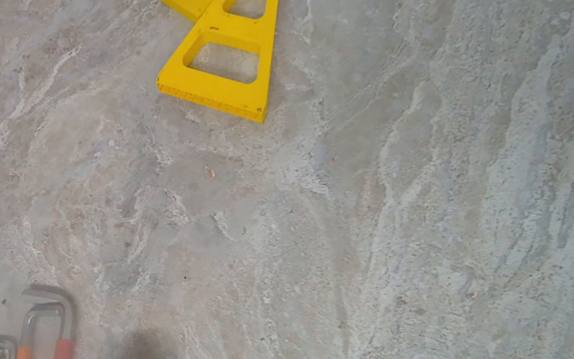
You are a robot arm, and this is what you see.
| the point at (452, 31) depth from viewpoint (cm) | 39.5 |
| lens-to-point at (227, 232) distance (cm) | 35.0 |
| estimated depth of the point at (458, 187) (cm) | 35.9 |
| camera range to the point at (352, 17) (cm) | 40.1 |
